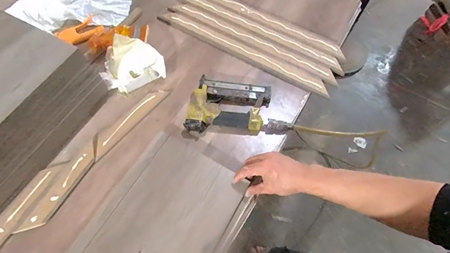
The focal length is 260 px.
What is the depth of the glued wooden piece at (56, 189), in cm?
55.0
